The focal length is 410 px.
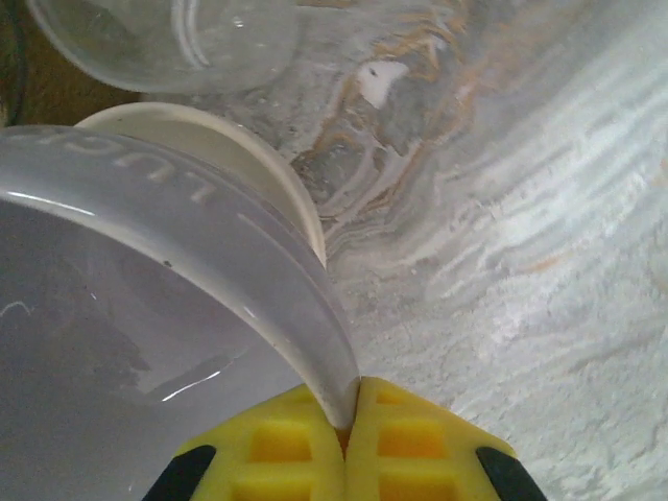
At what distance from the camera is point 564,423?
21.0 centimetres

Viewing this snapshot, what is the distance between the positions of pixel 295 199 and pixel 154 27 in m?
0.111

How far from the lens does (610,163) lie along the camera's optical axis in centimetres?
17.6

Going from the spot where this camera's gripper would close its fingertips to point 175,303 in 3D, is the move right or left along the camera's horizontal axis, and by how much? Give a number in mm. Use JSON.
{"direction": "left", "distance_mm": 50}

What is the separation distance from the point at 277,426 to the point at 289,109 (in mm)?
152

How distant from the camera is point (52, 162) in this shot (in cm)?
5.6

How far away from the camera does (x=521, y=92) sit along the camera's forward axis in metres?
0.173

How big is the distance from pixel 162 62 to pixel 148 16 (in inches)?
0.79

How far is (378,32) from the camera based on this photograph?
175mm

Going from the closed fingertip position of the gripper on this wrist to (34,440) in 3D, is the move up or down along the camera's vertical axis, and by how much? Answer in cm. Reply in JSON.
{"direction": "down", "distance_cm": 1.7}

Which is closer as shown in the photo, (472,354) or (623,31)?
(623,31)

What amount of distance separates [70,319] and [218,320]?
41 mm

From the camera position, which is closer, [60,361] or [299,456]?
[299,456]

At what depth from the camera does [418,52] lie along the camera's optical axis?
0.175 metres

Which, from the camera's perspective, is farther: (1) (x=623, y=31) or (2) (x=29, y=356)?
(1) (x=623, y=31)

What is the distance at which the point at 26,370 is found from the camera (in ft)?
0.359

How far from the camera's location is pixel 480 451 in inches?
2.41

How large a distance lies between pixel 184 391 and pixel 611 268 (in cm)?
18.7

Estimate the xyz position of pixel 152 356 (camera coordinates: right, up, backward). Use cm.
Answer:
(-5.7, -3.2, -12.5)

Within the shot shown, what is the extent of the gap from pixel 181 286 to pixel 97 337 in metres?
0.029

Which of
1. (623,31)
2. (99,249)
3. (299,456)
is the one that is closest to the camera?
(299,456)

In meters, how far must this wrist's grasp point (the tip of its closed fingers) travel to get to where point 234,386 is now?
0.044

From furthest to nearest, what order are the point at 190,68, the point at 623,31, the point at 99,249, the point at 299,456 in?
the point at 190,68 > the point at 623,31 > the point at 99,249 > the point at 299,456

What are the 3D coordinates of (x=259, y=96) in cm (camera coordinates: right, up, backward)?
(-3.7, 7.1, -18.9)

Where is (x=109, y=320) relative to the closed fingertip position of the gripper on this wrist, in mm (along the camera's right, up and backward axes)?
(-69, 14, -27)

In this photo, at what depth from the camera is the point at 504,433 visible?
0.708 feet

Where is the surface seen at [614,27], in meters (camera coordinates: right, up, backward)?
(0.111, 0.090, -0.163)
